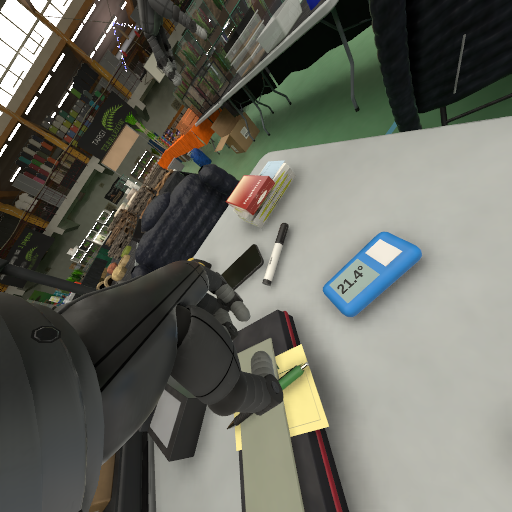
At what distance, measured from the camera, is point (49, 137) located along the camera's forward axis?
11801 mm

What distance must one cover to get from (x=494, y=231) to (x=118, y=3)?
23.13 metres

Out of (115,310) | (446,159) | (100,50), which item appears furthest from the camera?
(100,50)

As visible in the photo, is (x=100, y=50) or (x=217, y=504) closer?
(x=217, y=504)

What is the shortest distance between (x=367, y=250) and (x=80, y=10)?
20.12m

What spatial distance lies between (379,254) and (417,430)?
0.550 feet

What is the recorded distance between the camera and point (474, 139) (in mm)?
239

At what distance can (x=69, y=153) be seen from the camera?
12408mm

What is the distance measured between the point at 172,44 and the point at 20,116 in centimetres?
1037.6

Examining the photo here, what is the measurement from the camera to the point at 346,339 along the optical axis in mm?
236

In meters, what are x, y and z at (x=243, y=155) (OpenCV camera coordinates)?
(-0.210, -1.684, 3.187)

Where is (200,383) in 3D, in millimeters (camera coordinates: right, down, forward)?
(-21, 47, 70)

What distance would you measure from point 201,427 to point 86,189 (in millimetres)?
21150

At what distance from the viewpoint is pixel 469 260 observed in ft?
0.63

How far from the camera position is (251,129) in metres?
3.10

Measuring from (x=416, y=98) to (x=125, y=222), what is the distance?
285.9cm

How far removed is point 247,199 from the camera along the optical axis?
1.435ft

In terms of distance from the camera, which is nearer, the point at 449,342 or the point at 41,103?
the point at 449,342

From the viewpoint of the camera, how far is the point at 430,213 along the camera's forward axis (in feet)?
0.77

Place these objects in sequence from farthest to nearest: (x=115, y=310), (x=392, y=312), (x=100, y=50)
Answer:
(x=100, y=50) → (x=392, y=312) → (x=115, y=310)

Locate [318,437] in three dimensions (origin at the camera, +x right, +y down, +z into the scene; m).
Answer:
(0.063, 0.184, 0.193)

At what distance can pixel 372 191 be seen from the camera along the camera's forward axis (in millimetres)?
306

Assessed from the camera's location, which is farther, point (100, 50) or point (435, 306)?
point (100, 50)
